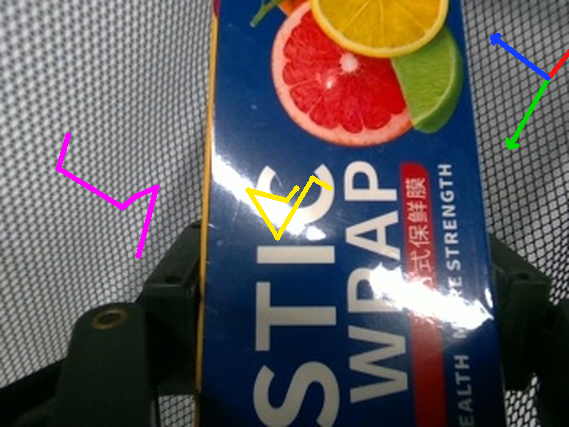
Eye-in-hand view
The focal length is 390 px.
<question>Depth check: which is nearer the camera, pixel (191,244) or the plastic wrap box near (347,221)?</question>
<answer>The plastic wrap box near (347,221).</answer>
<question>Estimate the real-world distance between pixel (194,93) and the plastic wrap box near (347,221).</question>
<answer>15.3 centimeters.</answer>
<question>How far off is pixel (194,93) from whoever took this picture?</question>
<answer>19.3 centimeters.</answer>
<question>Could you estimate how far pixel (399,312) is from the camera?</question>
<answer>6.1 centimeters.</answer>
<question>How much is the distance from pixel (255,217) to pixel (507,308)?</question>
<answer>4.9 centimeters.</answer>
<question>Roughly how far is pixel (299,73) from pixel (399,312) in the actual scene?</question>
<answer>4.5 centimeters.</answer>
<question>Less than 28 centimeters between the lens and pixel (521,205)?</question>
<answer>Yes.</answer>
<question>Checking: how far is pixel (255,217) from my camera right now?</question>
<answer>6.5 centimeters.</answer>
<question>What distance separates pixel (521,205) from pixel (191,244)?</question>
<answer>13.8 centimeters.</answer>
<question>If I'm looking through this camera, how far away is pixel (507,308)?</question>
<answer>7.0 centimeters.</answer>
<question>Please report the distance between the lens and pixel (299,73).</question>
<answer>7.0 centimeters.</answer>
